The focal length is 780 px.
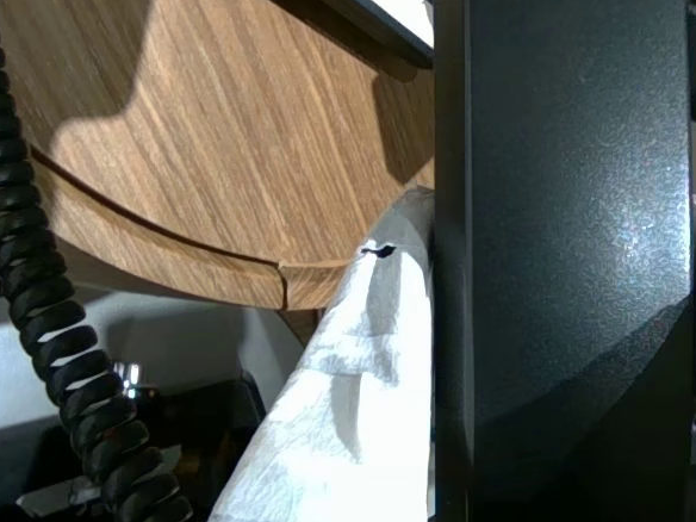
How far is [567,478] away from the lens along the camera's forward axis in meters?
0.09

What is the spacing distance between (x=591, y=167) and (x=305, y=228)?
265 mm

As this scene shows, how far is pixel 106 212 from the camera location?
277mm

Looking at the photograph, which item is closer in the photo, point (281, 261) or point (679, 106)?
point (679, 106)

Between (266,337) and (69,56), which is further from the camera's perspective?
(266,337)

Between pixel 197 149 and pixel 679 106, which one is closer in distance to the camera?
pixel 679 106

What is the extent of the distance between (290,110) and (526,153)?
0.26 metres

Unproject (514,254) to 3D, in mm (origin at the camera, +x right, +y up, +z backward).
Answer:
(19, 1, -87)

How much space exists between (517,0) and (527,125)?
0.01m

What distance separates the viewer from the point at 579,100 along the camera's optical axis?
87 mm

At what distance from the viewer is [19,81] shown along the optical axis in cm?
26.2

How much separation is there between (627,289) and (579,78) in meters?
0.03

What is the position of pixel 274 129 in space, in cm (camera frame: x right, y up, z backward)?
(-2.8, 5.5, -33.3)

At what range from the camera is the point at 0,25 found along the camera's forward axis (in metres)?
0.26

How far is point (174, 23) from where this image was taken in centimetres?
29.7

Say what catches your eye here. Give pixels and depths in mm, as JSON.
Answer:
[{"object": "handset", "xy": [561, 176], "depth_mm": 86}]

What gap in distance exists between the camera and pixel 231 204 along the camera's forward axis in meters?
0.32

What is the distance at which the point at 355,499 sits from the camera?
0.07 m
